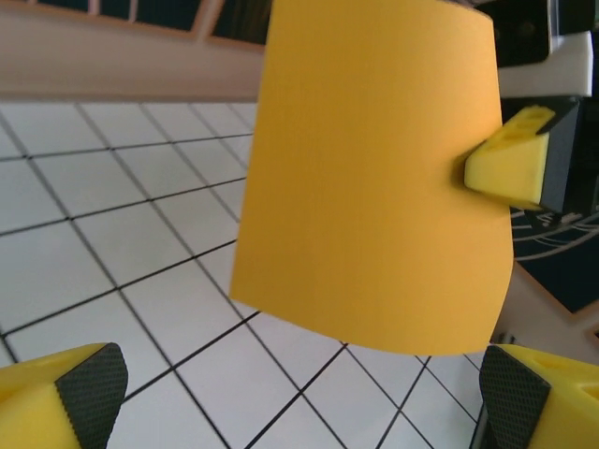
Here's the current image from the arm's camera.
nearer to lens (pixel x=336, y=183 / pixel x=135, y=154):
Pixel x=336, y=183.
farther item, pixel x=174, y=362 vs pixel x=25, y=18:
Pixel x=25, y=18.
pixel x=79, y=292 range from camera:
14.0 in.
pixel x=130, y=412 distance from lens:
12.2 in.
